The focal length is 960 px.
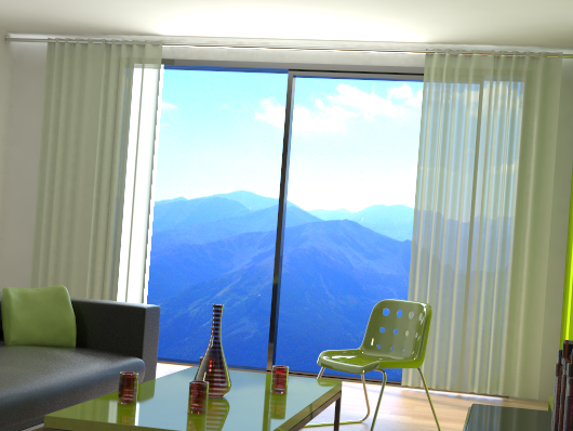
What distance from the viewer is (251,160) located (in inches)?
547

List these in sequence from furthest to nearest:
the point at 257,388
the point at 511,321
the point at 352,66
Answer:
the point at 352,66, the point at 511,321, the point at 257,388

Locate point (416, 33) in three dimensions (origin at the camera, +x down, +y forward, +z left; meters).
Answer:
(-1.33, 7.00, -0.95)

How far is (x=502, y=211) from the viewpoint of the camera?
7.12 meters

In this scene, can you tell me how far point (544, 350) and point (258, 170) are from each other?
7332 mm

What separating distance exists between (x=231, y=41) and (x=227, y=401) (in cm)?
436

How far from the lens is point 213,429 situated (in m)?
3.41

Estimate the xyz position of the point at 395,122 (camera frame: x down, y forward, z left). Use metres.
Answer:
(-1.32, 13.72, -1.56)

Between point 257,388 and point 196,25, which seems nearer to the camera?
point 257,388

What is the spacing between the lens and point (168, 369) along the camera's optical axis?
743 centimetres

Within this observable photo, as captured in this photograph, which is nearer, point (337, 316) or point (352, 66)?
point (352, 66)

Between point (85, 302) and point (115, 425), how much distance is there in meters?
2.16

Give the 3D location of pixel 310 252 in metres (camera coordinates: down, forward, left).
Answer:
(0.54, 13.82, -0.35)

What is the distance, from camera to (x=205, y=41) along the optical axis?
25.8ft

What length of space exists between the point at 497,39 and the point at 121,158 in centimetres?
312

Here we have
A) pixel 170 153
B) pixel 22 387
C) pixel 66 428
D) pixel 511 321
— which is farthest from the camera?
pixel 170 153

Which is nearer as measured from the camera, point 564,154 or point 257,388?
point 257,388

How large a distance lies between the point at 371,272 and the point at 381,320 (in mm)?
8149

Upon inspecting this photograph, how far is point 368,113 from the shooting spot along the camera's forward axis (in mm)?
13795

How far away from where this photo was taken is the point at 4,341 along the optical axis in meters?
5.21

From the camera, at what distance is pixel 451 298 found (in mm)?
7218

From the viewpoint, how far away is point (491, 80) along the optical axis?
23.6 feet

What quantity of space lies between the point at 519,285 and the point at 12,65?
458 cm
